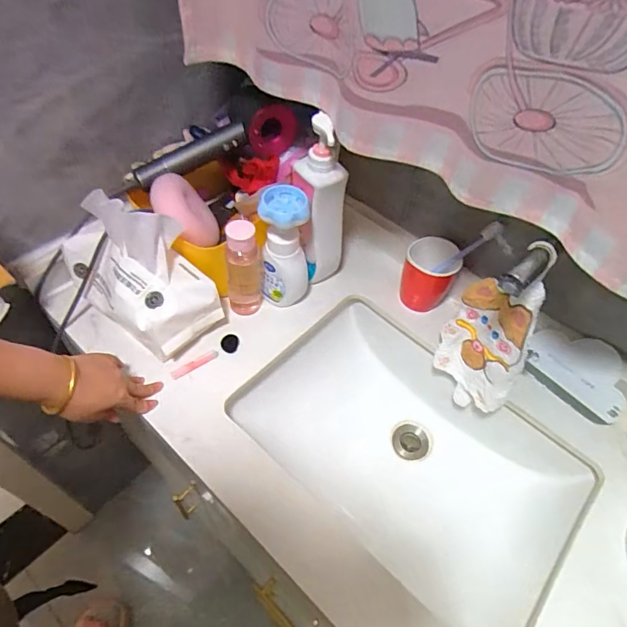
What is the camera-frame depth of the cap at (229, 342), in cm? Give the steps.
Opposite edges: (230, 334), (229, 353)
Actual span across the line of sight: about 2.9 cm
Apparent span = sqrt((230 - 229)^2 + (353 - 334)^2) = 19 px
Focal length: about 460 px
Distance = focal length * actual span / apparent span = 460 * 2.9 / 19 = 70.2 cm
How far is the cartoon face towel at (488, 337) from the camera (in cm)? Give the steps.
Opposite edges: (497, 280), (458, 406)
Actual span across the line of sight: about 17.7 cm
Apparent span = sqrt((497 - 458)^2 + (406 - 280)^2) = 132 px
Distance = focal length * actual span / apparent span = 460 * 17.7 / 132 = 61.7 cm
